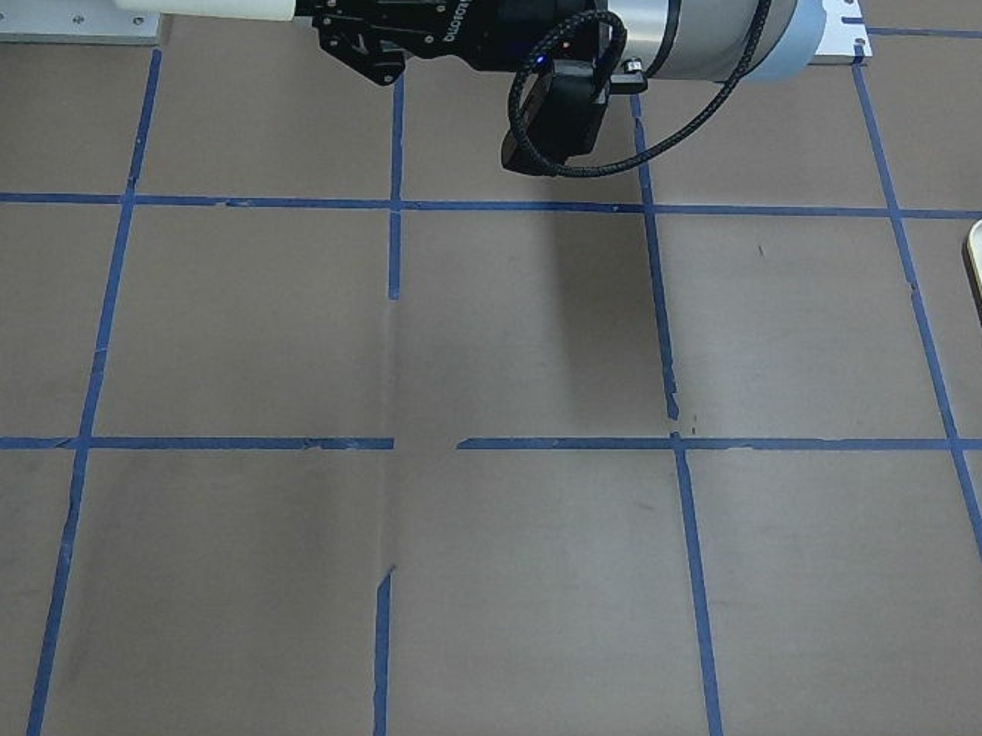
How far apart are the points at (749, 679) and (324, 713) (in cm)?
31.5
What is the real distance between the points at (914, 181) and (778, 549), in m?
0.412
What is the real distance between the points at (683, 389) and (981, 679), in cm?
31.0
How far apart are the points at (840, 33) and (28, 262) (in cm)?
83.7
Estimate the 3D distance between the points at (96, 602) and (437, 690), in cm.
26.4
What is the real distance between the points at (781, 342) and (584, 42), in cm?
44.0
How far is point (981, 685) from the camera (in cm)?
77.4
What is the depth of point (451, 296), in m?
0.924
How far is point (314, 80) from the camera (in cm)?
103.6
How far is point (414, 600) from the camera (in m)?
0.790
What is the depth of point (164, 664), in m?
0.757
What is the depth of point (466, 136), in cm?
100.7
